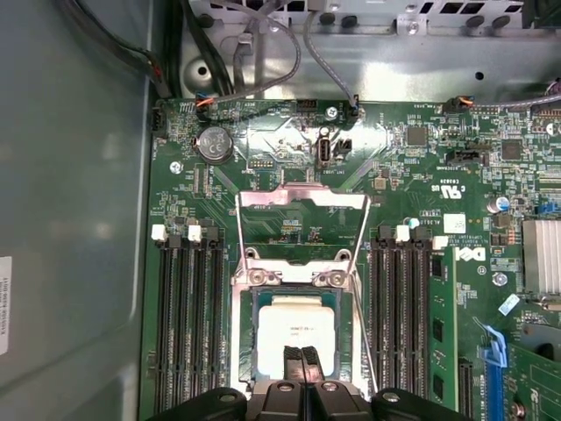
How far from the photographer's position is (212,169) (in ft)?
0.694

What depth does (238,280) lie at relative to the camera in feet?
0.665

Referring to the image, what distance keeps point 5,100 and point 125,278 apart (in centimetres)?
10.9

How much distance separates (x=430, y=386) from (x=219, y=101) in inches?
7.87

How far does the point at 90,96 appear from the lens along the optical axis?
151mm

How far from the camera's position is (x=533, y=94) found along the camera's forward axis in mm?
227

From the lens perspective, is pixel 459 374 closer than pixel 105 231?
No

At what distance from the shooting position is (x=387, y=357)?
0.198m

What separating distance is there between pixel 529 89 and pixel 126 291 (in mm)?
282

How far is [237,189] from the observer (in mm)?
210

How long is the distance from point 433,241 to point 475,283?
4.4 cm

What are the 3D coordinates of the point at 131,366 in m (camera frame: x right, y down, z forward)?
(-0.085, 0.086, 0.196)

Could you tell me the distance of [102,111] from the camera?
6.35 inches

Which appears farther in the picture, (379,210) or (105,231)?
(379,210)

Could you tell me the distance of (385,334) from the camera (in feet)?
0.656

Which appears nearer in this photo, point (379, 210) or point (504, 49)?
point (379, 210)

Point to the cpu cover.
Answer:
(302, 198)

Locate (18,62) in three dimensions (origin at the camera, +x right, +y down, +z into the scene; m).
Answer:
(-0.084, -0.049, 0.110)
